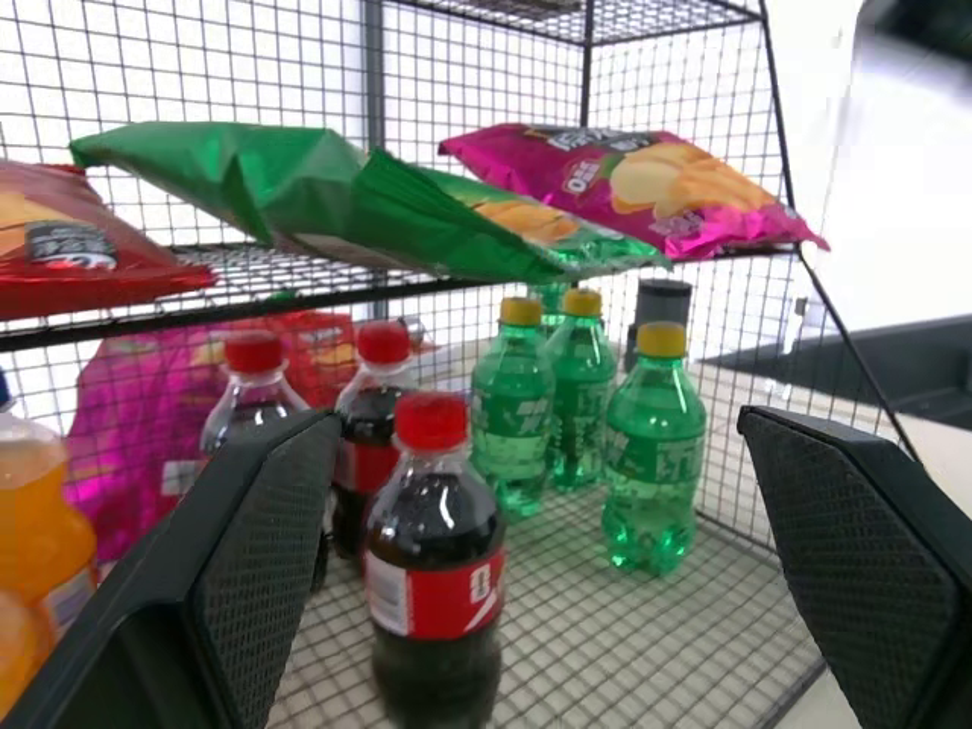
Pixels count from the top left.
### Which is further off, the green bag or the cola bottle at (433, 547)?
cola bottle

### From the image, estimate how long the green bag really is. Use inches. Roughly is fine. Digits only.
10

